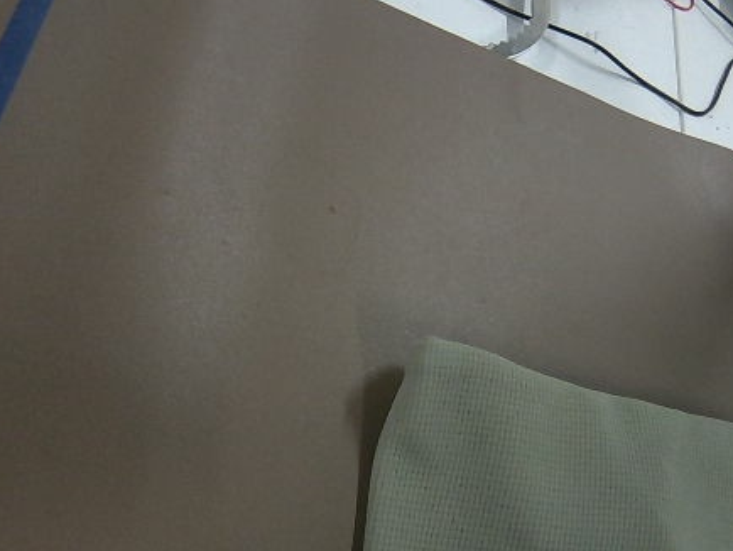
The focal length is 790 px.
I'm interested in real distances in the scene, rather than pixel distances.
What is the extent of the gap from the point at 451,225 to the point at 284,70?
3.64 inches

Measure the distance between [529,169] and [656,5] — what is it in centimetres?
36.9

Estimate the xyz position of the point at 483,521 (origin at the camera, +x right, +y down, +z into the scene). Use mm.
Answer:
(42, 87, 275)

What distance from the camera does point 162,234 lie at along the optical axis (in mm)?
275

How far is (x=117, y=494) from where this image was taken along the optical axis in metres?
0.236

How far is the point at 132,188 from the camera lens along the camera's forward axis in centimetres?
27.7

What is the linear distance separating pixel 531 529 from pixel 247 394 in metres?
0.113

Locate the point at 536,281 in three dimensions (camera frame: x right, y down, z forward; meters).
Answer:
(0.073, 0.003, 0.331)

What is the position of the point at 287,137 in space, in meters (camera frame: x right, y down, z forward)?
(-0.030, -0.054, 0.311)

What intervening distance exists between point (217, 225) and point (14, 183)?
65mm

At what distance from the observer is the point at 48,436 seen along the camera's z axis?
0.236 metres

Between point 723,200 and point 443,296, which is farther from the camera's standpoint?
point 723,200

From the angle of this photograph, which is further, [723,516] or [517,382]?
[723,516]

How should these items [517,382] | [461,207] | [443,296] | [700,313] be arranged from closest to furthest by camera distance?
[517,382] → [443,296] → [461,207] → [700,313]

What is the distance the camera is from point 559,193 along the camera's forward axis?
0.357 meters

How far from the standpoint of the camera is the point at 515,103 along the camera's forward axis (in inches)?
14.51

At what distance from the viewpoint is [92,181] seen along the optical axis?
0.273 meters

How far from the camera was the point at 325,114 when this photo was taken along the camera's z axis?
1.057ft

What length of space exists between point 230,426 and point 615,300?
183 millimetres

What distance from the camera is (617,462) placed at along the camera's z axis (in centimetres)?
29.8

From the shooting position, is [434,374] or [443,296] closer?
[434,374]

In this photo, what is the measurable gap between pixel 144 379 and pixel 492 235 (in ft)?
0.506

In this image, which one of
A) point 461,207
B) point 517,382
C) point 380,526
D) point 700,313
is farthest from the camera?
point 700,313
